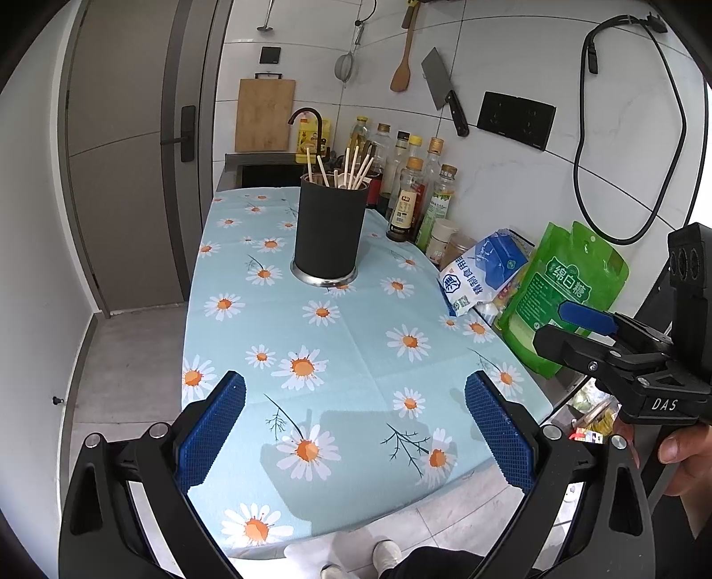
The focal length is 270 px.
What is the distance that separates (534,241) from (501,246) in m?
0.064

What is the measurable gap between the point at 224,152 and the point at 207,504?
1345 mm

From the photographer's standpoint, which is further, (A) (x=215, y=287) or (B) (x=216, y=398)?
(A) (x=215, y=287)

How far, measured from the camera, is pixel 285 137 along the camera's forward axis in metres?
1.114

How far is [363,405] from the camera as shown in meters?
0.289

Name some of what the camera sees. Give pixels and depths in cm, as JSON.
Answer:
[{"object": "green sugar bag", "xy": [564, 293], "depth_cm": 32.4}, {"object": "blue-white salt bag", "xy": [485, 272], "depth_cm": 44.7}, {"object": "daisy tablecloth", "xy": [356, 356], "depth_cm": 34.6}, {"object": "dark tap", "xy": [320, 133], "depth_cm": 103.9}, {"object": "black cylindrical utensil holder", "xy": [329, 229], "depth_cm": 39.8}]

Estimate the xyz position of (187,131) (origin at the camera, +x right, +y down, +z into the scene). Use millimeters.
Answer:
(-787, -767, 913)

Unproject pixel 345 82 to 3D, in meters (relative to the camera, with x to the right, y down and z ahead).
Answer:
(-0.054, -0.945, 0.932)

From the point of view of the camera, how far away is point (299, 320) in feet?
1.250

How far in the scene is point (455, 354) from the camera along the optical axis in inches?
14.81

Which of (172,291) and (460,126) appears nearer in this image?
(460,126)

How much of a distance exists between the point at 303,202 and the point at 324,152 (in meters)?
0.923

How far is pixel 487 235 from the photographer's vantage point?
499 mm

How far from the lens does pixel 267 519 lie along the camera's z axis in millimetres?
172

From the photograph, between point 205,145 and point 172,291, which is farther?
point 172,291

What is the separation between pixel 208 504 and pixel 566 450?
267 millimetres

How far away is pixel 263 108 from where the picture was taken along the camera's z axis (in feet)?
3.201

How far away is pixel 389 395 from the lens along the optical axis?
30.6cm
